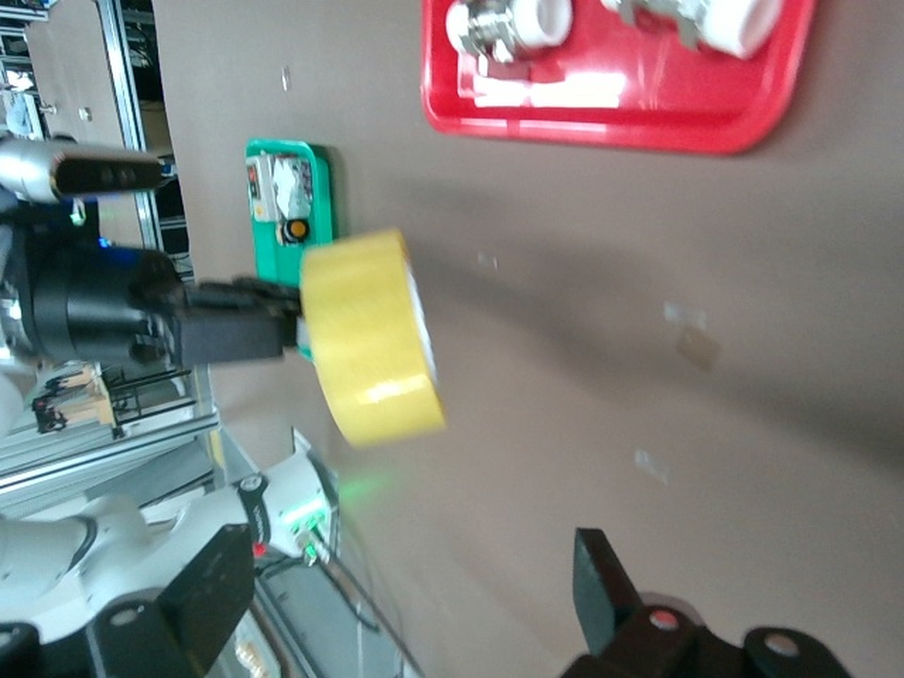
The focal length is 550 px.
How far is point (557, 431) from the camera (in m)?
0.517
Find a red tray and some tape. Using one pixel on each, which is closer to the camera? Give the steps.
Red tray: at (623, 85), depth ≈ 38.3 cm
Tape: at (372, 352), depth ≈ 30.6 cm
Compare the depths: 30.6 < 38.3
Answer: tape
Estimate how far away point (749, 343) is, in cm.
35.9
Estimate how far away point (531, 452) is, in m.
0.553
